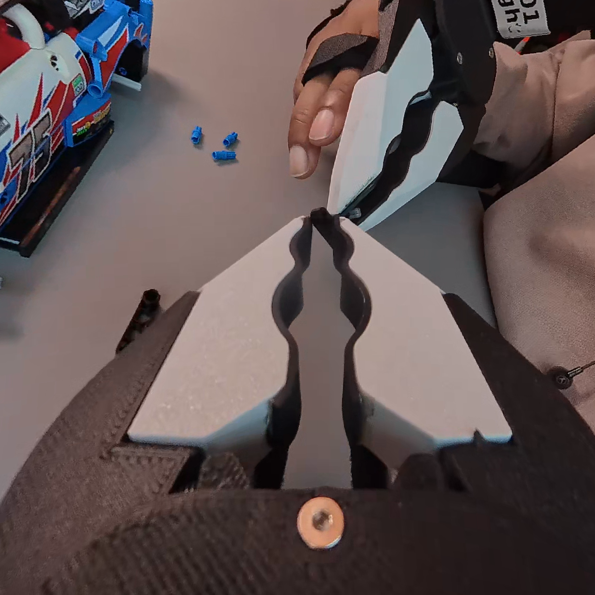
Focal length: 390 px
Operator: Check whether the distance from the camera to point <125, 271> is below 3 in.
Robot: No.
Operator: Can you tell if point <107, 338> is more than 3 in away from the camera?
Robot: Yes.
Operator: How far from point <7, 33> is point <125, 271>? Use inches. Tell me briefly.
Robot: Around 4 in.
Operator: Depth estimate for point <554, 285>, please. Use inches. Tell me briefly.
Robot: Roughly 9 in from the viewpoint.
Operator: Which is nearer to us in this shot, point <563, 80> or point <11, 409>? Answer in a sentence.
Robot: Point <11, 409> is the nearer one.
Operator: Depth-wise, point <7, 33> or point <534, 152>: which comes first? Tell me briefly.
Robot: Point <7, 33>, by the look of it.
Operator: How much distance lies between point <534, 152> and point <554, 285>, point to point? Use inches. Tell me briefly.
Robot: Somewhere around 7 in.
